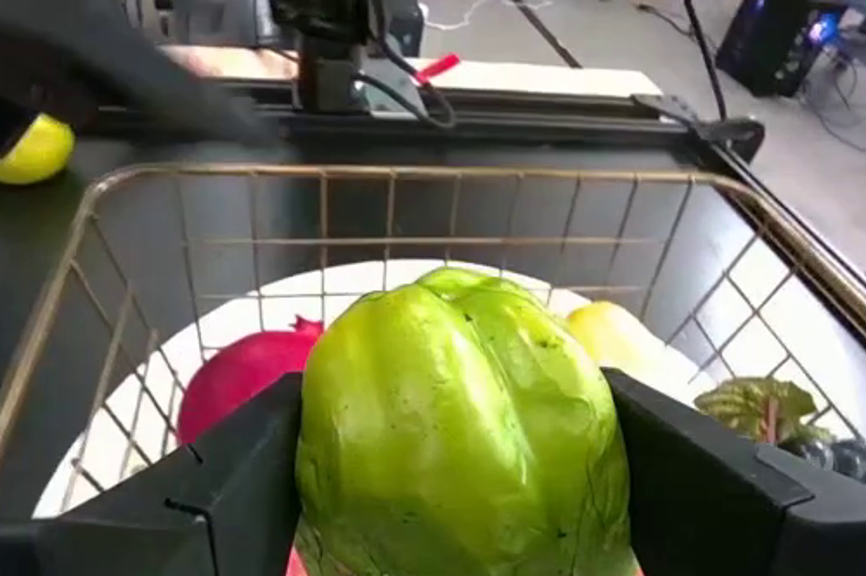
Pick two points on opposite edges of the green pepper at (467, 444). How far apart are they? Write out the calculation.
True span ≈ 5.0 cm
Edge pixels: (298, 444), (622, 444)
Span in pixels = 622 − 298 = 324 px
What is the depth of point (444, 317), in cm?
8.8
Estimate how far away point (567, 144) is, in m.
0.539
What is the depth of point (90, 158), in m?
0.425
